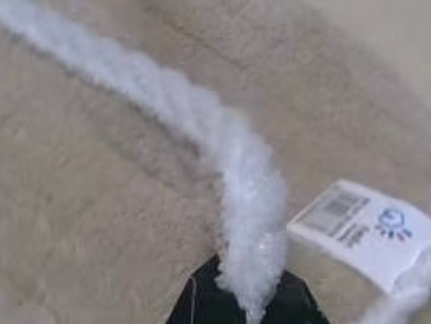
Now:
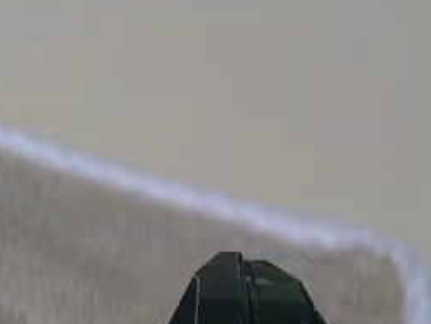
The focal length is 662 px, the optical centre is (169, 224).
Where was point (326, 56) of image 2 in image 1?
out of view
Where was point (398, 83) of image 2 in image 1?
out of view
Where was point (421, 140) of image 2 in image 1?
out of view
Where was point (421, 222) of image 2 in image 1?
out of view
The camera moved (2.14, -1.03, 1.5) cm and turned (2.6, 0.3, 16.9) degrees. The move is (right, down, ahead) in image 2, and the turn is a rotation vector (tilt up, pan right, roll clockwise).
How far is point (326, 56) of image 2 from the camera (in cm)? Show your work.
In image 1: out of view, so can't triangulate
Estimated depth ≈ 22.0 cm
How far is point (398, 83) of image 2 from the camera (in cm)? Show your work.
In image 1: out of view, so can't triangulate
Estimated depth ≈ 21.5 cm
